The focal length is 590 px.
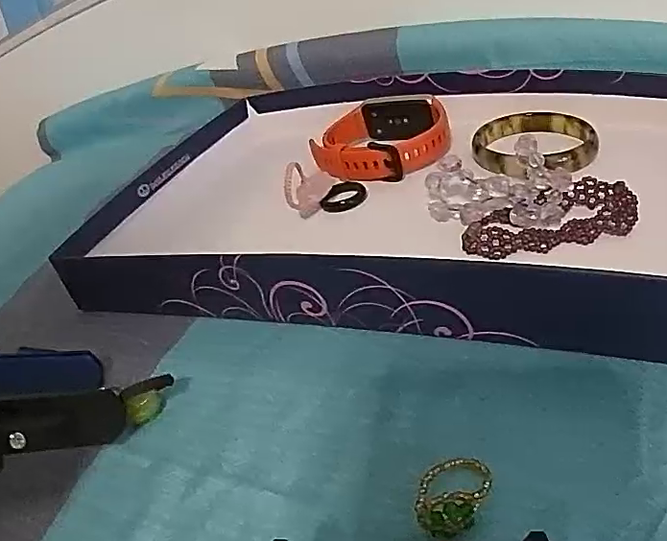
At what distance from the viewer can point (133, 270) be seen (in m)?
0.236

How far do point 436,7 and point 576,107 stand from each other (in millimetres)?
153

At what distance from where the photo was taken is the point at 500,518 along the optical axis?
0.127 m

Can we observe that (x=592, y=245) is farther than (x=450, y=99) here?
No

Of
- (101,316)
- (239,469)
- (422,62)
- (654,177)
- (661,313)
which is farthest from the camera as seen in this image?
(422,62)

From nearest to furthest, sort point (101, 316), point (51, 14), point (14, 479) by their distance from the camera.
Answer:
point (14, 479) → point (101, 316) → point (51, 14)

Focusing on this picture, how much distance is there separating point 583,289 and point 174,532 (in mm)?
134

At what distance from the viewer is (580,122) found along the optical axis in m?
0.274

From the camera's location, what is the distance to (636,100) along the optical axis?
27.5cm

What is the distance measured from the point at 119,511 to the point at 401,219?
16.3 cm

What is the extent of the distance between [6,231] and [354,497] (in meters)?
0.418

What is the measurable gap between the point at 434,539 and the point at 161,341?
5.73 inches

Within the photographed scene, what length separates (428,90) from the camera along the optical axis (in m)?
0.331

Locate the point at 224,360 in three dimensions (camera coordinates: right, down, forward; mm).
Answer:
(-40, 31, 210)

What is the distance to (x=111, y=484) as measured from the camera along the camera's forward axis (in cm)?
17.5

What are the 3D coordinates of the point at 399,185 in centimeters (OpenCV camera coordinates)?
(3.1, -4.1, 28.0)

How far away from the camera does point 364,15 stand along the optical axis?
41.9 centimetres

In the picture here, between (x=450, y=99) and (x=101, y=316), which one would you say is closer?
(x=101, y=316)

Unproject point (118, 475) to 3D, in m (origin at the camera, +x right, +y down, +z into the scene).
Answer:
(-0.073, 0.064, 0.178)

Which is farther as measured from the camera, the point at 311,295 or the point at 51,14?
the point at 51,14

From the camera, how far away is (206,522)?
15.2 centimetres

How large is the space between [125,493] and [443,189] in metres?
0.184

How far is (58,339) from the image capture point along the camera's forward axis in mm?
263
